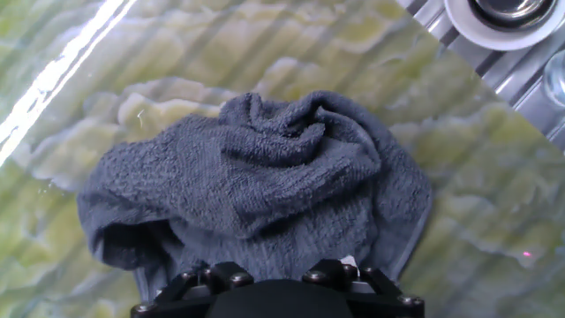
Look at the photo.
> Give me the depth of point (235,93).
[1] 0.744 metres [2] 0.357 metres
[2] 0.357 metres
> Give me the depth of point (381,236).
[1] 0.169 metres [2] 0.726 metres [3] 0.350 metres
[3] 0.350 metres
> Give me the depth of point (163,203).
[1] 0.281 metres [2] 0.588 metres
[1] 0.281 metres
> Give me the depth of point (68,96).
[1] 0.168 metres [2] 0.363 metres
[2] 0.363 metres
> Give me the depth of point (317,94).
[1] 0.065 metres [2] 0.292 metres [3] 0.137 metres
[2] 0.292 metres
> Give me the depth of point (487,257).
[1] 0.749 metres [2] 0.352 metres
[2] 0.352 metres
